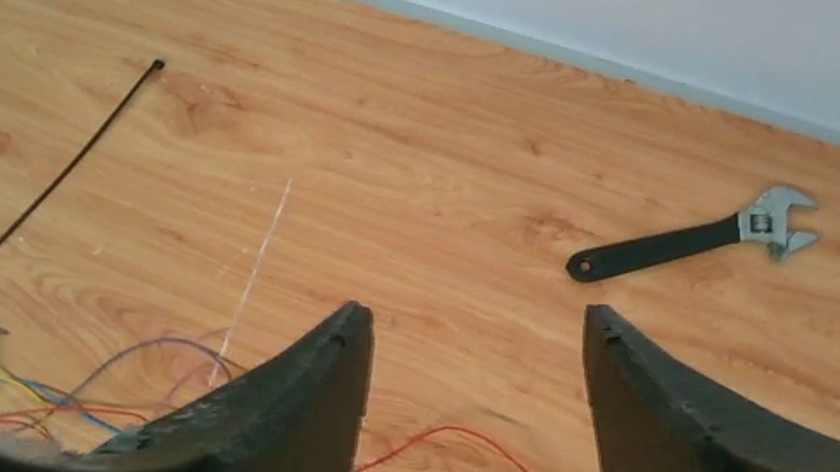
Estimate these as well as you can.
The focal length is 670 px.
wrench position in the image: (687, 241)
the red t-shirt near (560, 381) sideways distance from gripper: not visible
